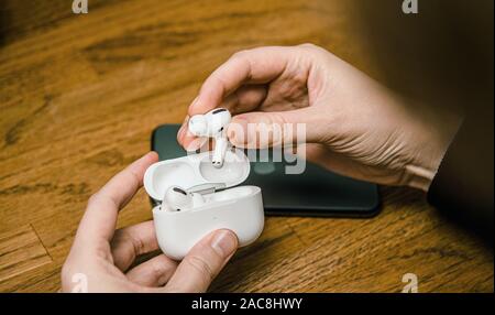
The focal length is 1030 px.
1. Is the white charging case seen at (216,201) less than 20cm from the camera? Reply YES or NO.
NO
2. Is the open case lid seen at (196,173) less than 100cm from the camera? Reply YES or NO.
YES
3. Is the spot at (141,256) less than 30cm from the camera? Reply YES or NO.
NO
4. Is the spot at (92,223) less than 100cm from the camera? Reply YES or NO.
YES
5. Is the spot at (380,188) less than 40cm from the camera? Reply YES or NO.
NO
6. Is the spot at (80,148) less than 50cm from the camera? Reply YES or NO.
NO
